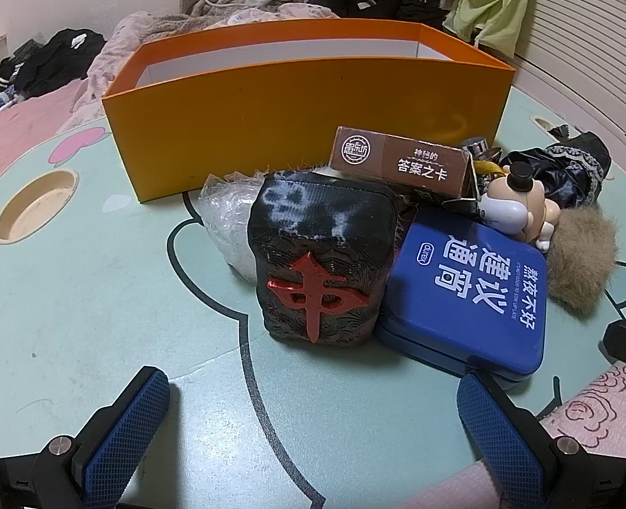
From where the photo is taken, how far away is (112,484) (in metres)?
0.06

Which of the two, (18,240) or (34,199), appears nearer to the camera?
(18,240)

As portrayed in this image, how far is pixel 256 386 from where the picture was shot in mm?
110

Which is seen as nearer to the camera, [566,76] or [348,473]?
[348,473]

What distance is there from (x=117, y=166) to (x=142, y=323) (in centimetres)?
13.4

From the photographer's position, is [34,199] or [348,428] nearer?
[348,428]

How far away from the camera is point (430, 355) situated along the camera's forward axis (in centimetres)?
11.0

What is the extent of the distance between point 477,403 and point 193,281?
118 millimetres

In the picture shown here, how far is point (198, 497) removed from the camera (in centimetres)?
8.3

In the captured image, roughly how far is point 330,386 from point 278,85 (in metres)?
0.13

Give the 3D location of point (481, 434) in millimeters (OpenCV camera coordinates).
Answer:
(51, 53, 84)

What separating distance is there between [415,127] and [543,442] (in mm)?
174

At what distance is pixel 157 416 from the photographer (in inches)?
3.66

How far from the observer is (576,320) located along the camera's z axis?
0.13 metres

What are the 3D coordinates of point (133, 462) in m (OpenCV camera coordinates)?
(-0.050, 0.057, 0.073)

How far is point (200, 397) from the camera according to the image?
0.348 ft

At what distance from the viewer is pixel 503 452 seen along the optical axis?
0.07 metres

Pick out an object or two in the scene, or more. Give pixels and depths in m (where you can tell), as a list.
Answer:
- clear plastic bag (227,212)
- orange box (303,106): 0.159 m
- mint-green table (34,323): 0.120 m
- blue tin (472,290): 0.111 m
- brown card box (402,161): 0.125 m
- tan fur ball (583,257): 0.115 m
